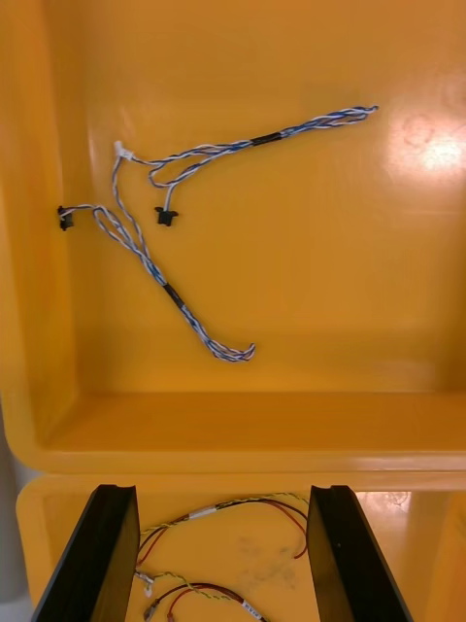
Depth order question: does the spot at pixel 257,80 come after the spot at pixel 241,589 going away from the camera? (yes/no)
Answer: no
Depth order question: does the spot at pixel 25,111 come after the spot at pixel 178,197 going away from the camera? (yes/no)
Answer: no
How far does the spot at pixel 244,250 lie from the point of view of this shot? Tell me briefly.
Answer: Somewhere near 10.1 inches.
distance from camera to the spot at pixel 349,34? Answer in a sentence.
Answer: It's roughly 8.8 inches from the lens.
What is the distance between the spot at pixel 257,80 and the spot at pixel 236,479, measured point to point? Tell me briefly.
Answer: ~9.5 inches
